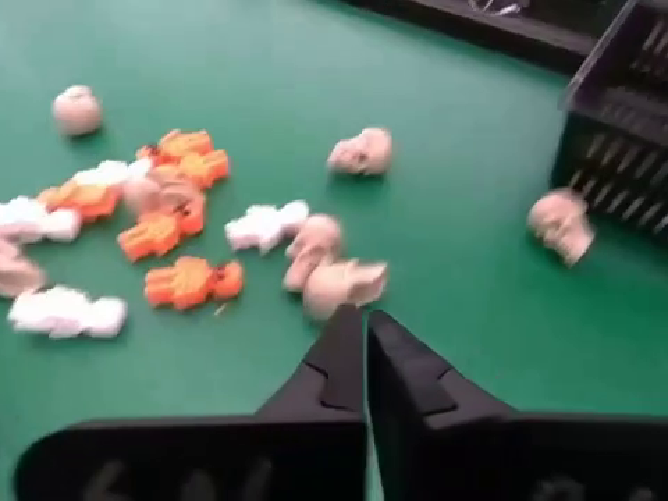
Input: To bring the skull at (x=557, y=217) to the middle of the view, should the viewport pan left or right?
1) left 2) right
Output: 2) right
Input: Which half of the photo should I crop off to remove the skull, right or left?
1) left 2) right
Output: 2) right
